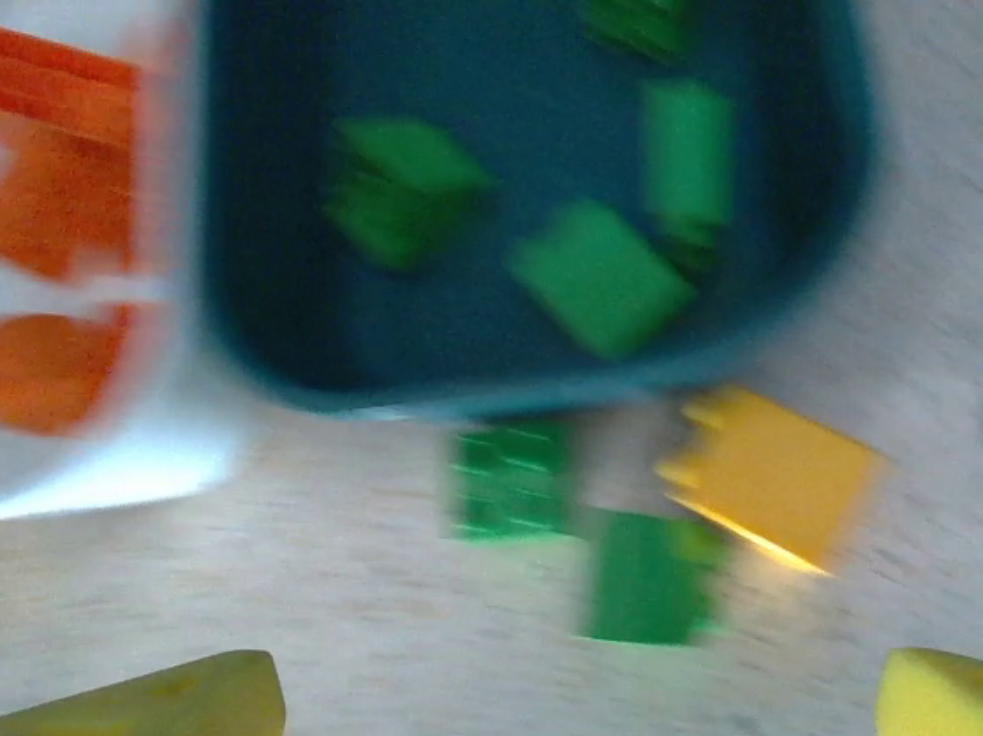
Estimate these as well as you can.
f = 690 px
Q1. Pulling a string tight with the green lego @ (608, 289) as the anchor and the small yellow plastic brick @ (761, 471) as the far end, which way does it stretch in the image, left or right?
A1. right

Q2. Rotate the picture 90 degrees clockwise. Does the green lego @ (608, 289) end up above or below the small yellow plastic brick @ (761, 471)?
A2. above

